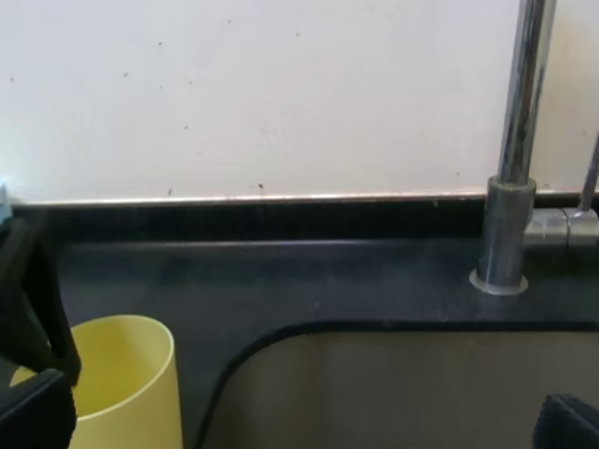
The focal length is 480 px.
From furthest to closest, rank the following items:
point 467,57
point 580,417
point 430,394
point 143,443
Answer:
1. point 467,57
2. point 430,394
3. point 143,443
4. point 580,417

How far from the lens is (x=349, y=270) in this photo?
0.443 meters

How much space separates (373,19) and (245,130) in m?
0.158

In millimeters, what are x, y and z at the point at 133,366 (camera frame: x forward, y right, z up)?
(270, -95, -81)

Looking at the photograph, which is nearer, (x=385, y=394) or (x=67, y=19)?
(x=385, y=394)

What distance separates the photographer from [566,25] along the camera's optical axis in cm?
42.8

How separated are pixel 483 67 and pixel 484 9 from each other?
0.161ft

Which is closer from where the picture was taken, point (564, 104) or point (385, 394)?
point (385, 394)

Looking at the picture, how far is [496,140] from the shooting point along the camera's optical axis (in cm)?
46.7

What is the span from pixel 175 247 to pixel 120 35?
0.698ft

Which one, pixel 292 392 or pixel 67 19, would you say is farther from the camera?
pixel 67 19

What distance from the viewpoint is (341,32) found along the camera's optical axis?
1.442 ft

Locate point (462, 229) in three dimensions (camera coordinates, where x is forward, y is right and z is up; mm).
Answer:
(478, 164, -5)

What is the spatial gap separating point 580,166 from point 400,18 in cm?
23.4

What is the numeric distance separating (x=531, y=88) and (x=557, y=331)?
0.183m

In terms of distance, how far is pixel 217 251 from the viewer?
496 mm

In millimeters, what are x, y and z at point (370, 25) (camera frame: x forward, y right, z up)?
(436, 65, 179)

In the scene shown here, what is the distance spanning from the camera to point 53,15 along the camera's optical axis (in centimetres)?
45.3

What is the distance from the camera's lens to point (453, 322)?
0.363m

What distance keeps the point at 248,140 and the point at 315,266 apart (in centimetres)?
14.4

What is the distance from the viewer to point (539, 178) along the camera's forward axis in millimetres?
484

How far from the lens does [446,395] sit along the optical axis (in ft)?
1.098

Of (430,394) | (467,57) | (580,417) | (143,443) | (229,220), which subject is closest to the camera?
(580,417)
